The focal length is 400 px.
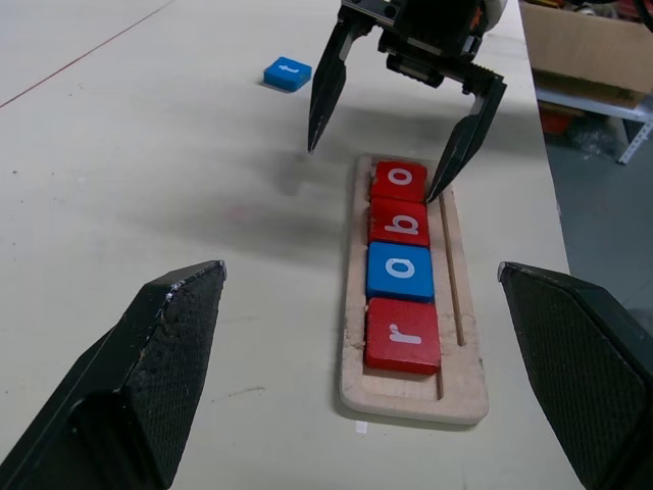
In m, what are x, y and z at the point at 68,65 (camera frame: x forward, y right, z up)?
(0.326, -0.209, 0.147)

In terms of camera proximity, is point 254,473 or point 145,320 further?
point 254,473

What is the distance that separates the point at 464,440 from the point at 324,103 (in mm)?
184

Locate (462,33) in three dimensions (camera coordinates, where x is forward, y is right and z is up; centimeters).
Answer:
(19.5, 6.7, 10.3)

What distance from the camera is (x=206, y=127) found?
11.26 inches

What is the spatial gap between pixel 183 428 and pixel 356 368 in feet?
0.348

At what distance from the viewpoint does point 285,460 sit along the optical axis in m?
0.150

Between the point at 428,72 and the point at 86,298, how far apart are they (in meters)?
0.214

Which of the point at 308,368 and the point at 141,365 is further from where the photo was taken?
the point at 308,368

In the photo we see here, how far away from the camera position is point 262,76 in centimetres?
34.6

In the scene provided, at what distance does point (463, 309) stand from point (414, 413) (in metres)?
0.058

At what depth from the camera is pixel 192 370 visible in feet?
0.260

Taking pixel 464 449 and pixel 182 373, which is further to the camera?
pixel 464 449

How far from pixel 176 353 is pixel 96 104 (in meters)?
0.290

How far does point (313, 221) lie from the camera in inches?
9.15

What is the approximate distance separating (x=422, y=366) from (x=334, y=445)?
0.048 meters

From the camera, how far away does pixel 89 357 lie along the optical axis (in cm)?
6.2

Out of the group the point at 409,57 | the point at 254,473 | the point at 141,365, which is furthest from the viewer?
the point at 409,57

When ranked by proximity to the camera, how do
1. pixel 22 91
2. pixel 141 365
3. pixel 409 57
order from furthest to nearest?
pixel 22 91 → pixel 409 57 → pixel 141 365

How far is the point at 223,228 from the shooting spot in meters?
0.223

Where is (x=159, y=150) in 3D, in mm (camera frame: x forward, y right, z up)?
(264, -109, 62)

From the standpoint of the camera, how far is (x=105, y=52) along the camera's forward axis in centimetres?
34.9

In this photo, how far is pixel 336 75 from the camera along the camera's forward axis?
230mm
